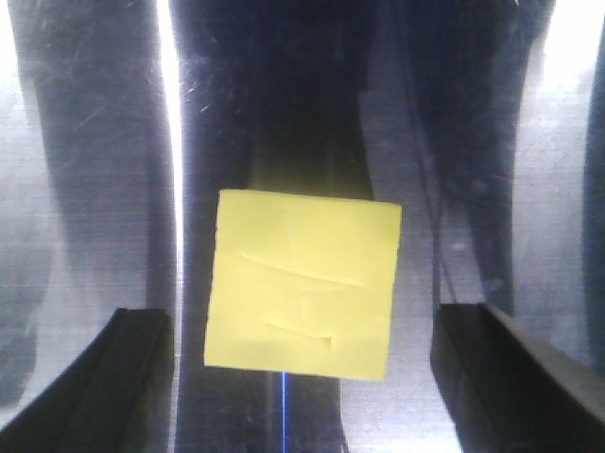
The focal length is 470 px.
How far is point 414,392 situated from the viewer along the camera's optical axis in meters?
0.223

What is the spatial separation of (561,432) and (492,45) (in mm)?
182

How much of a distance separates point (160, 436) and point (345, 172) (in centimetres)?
14.4

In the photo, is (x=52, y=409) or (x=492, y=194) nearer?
(x=52, y=409)

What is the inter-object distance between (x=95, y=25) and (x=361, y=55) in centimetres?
11.9

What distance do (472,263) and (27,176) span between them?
206 millimetres

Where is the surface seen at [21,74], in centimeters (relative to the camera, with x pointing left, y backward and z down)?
(12.2, -20.9, -6.1)

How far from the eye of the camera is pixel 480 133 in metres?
0.212

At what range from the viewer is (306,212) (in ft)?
0.482

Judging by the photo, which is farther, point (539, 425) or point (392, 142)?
point (392, 142)

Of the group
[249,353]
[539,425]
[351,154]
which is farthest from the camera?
[351,154]

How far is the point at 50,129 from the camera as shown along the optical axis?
20.8 centimetres

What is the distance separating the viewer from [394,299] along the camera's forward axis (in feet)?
0.732

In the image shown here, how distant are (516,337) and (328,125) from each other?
0.457 ft

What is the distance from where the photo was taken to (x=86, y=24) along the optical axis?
21.1cm

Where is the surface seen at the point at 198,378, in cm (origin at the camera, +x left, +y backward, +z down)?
(4.7, -22.1, 7.9)

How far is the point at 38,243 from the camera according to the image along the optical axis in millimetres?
217

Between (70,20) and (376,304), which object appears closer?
(376,304)

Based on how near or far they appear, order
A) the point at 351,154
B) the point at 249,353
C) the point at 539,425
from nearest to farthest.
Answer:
the point at 539,425, the point at 249,353, the point at 351,154

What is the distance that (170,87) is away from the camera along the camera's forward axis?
213 millimetres

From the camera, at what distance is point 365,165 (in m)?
0.212

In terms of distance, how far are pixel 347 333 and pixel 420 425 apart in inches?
4.27

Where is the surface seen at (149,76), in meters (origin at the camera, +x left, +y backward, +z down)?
(0.067, -0.213, -0.061)
